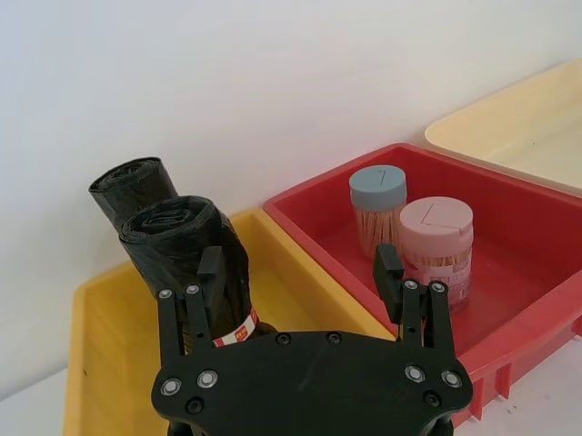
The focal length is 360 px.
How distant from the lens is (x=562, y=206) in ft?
0.855

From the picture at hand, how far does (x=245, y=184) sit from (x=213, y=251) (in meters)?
0.199

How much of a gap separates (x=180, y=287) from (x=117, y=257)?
186mm

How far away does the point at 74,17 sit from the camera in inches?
9.62

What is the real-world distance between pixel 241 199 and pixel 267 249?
0.184ft

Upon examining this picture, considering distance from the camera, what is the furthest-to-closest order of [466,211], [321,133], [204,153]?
[321,133], [204,153], [466,211]

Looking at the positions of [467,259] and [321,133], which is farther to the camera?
[321,133]

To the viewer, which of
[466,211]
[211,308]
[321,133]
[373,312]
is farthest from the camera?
[321,133]

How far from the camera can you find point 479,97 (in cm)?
46.4

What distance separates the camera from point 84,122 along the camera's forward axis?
269 mm

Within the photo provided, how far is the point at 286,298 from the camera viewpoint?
0.333 meters

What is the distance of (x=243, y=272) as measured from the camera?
0.183m

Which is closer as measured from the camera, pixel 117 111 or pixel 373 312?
pixel 373 312

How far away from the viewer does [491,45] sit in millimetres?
437

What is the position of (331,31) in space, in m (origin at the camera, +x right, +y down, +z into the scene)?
(0.038, -0.176, 0.332)

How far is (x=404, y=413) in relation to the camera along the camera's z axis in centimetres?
9.4

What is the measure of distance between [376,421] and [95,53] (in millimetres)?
290

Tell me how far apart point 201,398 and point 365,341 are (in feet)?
0.170

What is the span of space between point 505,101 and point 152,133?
44.5cm

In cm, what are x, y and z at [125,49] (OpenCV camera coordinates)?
(-12.3, -12.7, 26.5)

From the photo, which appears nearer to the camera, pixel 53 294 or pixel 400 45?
pixel 53 294

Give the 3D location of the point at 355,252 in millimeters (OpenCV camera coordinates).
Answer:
(67, 34, 368)

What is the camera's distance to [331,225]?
39.6 cm
